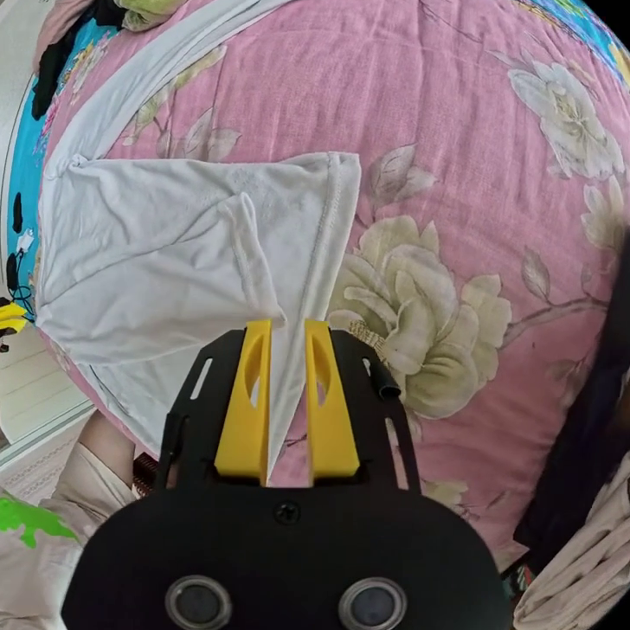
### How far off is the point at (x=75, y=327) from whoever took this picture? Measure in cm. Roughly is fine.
The point at (x=75, y=327) is at a depth of 31 cm.

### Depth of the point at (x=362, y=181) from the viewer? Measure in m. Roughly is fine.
The point at (x=362, y=181) appears at a camera distance of 0.16 m.

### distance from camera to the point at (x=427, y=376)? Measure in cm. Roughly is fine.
The point at (x=427, y=376) has a depth from the camera of 19 cm.

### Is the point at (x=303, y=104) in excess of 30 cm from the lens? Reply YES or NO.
NO

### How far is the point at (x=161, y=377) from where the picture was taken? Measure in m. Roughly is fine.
The distance between the lens and the point at (x=161, y=377) is 0.27 m.

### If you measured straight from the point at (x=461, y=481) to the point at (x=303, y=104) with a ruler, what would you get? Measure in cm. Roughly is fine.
Between the point at (x=461, y=481) and the point at (x=303, y=104), the distance is 38 cm.

